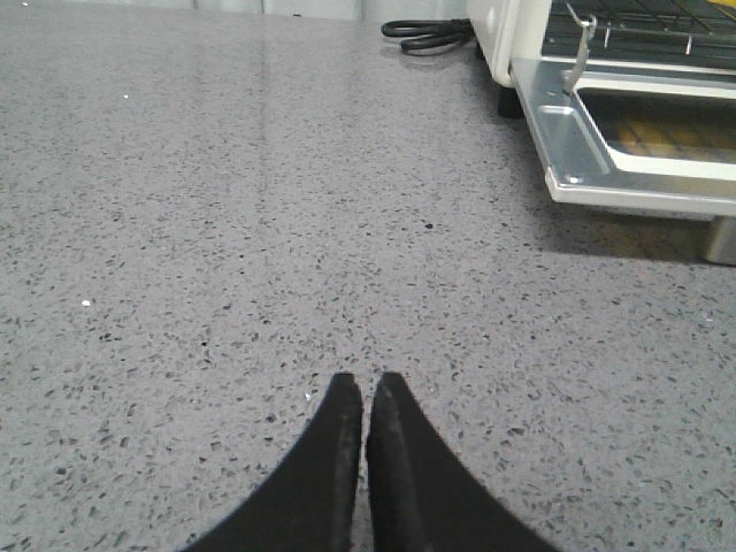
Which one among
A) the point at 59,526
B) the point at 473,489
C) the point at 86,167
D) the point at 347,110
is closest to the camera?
the point at 473,489

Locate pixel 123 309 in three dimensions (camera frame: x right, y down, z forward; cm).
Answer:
(-8.9, 2.1, 20.6)

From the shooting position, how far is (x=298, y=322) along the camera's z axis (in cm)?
20.5

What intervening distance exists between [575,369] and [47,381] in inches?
6.68

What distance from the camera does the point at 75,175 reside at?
28.8cm

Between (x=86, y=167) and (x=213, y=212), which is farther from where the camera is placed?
(x=86, y=167)

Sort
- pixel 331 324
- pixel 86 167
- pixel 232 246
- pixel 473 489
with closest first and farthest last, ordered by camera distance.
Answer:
pixel 473 489, pixel 331 324, pixel 232 246, pixel 86 167

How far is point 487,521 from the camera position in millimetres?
66

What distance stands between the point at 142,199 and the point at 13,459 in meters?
0.142

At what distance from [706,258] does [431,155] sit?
0.486 ft

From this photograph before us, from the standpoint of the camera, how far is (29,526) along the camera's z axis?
0.140m

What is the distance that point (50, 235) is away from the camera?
9.57 inches

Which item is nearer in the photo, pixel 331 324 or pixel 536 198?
pixel 331 324

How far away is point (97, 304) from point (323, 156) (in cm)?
15.3

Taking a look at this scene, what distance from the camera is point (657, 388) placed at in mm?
187

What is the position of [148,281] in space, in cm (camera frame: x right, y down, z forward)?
(-8.5, 1.1, 22.1)

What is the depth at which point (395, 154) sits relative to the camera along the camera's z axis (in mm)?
327

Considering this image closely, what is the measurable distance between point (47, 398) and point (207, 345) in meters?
0.048

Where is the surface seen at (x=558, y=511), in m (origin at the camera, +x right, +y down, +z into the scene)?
(0.050, 0.068, 0.150)

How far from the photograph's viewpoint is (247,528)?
0.064 meters

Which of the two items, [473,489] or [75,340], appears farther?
[75,340]

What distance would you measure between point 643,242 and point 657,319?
0.185ft

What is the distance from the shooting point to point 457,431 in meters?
0.169
